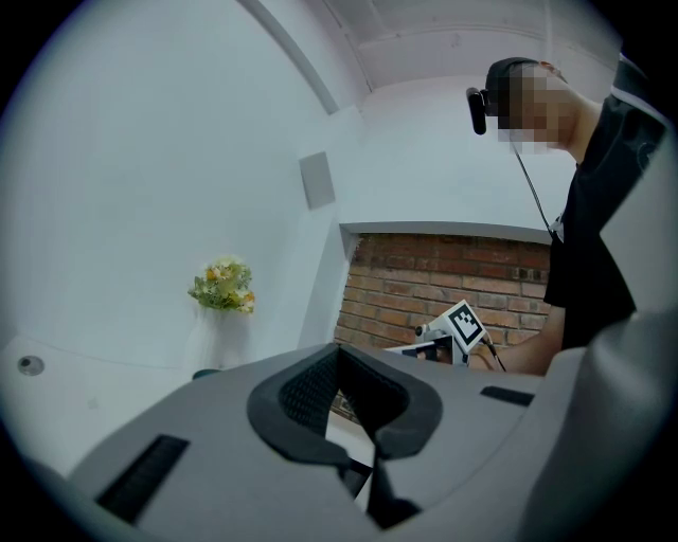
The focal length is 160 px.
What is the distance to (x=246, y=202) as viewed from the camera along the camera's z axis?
45.3cm

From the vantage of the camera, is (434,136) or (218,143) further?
(434,136)

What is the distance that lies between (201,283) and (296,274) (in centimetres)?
35.6

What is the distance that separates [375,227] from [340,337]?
0.484 metres

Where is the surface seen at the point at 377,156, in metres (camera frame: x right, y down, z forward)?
(0.193, -0.580, 0.702)

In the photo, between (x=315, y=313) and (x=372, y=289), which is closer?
(x=315, y=313)

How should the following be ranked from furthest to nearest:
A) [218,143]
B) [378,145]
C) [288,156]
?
1. [378,145]
2. [288,156]
3. [218,143]

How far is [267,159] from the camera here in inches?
19.06

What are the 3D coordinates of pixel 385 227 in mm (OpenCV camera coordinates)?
(180, -170, 609)

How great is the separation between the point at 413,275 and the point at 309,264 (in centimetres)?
40.7

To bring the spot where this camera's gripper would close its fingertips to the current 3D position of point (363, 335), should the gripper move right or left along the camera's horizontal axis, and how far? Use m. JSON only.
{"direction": "right", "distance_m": 0.089}

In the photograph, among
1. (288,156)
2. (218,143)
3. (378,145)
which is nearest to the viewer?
(218,143)

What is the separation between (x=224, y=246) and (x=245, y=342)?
34.1 cm

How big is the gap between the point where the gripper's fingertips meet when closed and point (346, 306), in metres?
0.585

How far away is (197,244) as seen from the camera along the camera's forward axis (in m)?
0.344

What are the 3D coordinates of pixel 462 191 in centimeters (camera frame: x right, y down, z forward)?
(44.6, -28.7, 46.2)

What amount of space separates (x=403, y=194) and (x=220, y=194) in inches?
24.82

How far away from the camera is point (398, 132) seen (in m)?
0.697

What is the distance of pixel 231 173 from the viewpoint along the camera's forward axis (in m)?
0.389

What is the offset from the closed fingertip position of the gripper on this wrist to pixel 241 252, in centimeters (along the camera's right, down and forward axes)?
(-32.5, -10.9, 35.4)

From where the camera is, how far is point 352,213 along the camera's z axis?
652 mm

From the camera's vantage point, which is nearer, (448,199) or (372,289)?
(448,199)

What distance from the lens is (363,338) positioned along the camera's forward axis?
60.7cm

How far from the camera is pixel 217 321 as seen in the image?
11.86 inches

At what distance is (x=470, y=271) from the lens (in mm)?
496

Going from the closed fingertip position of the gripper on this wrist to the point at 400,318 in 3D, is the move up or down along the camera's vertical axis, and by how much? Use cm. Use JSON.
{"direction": "down", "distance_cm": 13.0}

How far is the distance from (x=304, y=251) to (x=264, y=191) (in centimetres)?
27.3
